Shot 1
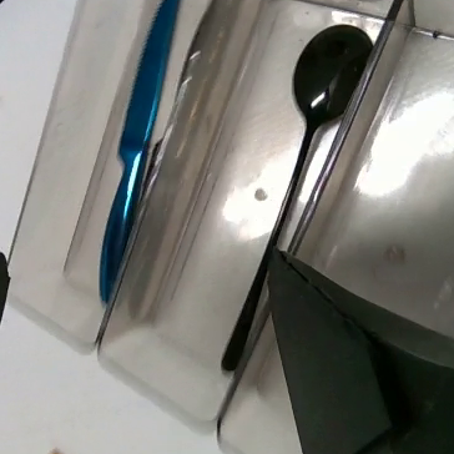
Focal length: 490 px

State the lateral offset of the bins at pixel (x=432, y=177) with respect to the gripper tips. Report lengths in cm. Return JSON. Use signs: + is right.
{"right_cm": 14.5}
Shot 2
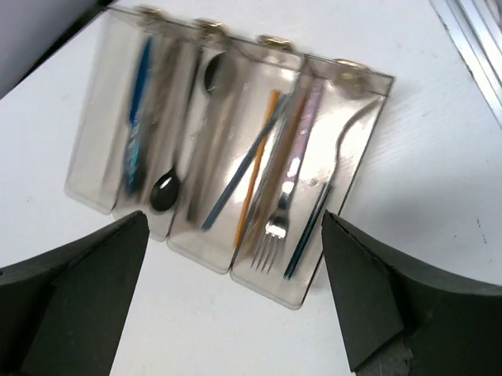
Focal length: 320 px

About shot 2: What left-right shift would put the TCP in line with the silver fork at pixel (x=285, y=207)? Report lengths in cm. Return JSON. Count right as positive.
{"right_cm": 4.8}
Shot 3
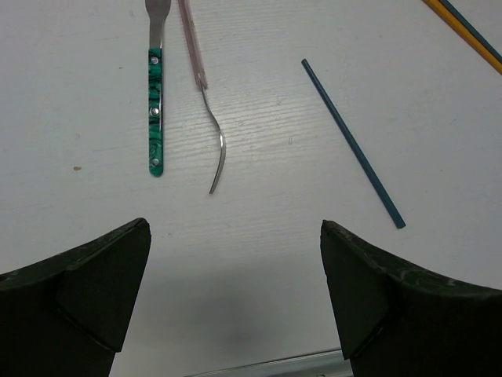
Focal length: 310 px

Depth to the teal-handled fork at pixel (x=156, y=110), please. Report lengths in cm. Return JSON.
{"answer_cm": 27.7}
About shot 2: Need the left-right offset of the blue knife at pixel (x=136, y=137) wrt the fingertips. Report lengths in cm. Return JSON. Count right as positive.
{"right_cm": -14.3}
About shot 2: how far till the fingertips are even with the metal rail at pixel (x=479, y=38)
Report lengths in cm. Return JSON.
{"answer_cm": 21.9}
